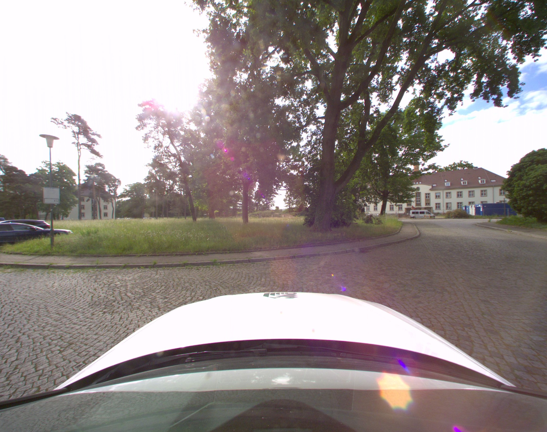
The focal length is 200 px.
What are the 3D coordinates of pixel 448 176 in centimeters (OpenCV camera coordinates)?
(6333, -1381, 7563)

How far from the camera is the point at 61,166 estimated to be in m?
60.5

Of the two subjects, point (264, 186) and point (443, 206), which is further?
point (443, 206)

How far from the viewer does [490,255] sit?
7.23 m

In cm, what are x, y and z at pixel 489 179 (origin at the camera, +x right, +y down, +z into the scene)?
(7016, -1147, 6783)

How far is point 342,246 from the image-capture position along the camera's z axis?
9813mm

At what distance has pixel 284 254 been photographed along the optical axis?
808 cm

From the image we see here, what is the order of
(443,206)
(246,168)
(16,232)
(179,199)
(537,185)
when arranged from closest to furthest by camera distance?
(246,168), (16,232), (537,185), (179,199), (443,206)

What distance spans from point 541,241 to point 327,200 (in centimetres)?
1073

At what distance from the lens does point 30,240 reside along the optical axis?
38.5 ft

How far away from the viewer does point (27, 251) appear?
30.8 feet

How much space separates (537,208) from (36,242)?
34.4m

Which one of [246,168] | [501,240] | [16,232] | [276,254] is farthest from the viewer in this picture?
[16,232]

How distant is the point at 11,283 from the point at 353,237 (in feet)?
42.7

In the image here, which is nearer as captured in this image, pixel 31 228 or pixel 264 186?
pixel 264 186

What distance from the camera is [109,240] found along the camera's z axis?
31.9 feet

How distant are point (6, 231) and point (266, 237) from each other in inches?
580

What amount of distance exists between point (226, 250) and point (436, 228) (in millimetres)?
20419

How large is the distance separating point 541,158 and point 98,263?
31629 mm

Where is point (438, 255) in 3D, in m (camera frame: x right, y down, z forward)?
(5.80, 1.46, 7.37)

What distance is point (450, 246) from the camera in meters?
9.18

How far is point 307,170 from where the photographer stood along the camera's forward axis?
1307 cm

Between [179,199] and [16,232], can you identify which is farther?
[179,199]
